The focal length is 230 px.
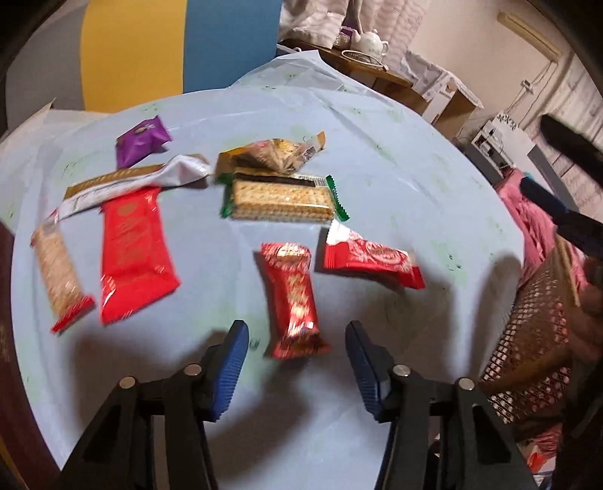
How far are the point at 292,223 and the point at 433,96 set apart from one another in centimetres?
172.6

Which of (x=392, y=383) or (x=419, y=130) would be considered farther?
(x=419, y=130)

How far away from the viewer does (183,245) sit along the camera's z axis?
16.0cm

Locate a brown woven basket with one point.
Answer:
(534,339)

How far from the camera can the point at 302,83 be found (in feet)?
1.811

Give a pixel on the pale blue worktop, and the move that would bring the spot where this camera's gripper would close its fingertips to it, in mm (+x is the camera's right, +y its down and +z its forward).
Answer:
(396, 181), offset (134, -144, 146)

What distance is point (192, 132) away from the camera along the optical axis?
0.225 meters

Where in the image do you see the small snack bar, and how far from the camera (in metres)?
[294, 301], 0.142 metres

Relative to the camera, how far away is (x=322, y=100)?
0.352 metres

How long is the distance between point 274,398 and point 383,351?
0.081m

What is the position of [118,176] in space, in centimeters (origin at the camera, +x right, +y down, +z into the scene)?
(-16.5, -8.0, 15.6)

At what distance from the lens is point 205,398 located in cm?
6.1

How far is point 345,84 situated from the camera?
1.633 ft

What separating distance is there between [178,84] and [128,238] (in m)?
0.811

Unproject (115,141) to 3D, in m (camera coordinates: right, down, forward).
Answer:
(-0.221, -0.147, 0.187)

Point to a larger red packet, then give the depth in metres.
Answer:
(134, 252), 0.131 metres

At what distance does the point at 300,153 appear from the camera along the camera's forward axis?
0.194 meters

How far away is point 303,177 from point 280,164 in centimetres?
2.6

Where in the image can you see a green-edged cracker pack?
[280,199]

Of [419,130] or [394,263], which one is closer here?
[394,263]

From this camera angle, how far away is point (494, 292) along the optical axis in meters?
0.235

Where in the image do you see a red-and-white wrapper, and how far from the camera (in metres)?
(371, 259), 0.179 metres

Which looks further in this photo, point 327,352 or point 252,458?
point 327,352
